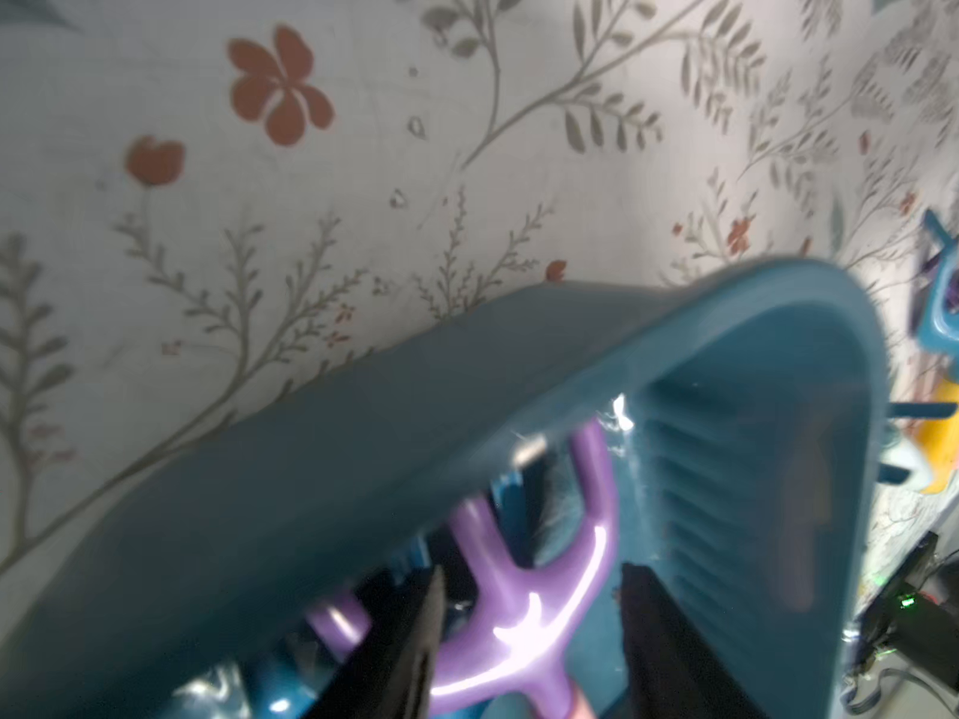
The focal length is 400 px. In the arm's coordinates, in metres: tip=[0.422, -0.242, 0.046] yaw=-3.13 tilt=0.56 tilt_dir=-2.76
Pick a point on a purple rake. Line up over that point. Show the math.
Purple rake: pixel (528, 629)
Where the gripper would land: (496, 547)
Gap right in the image ≈ 0.007 m
Gap up in the image ≈ -0.026 m
Image right, in the arm's axes = (cos(yaw), sin(yaw)) = (cos(-3.13), sin(-3.13)) = (-1.000, -0.012)
Image up, in the arm's axes = (-sin(yaw), cos(yaw)) = (0.012, -1.000)
Move = gap right · image right + gap up · image up = 0.007 · (-1.000, -0.012) + (-0.026) · (0.012, -1.000) = (-0.007, 0.026) m
New position = tip + move = (0.422, -0.242) + (-0.007, 0.026) = (0.415, -0.216) m
Length of the move = √((-0.007)² + 0.026²) = 0.027 m
Lined up before the move (within 0.02 m)? 0.027 ≥ 0.02, so no
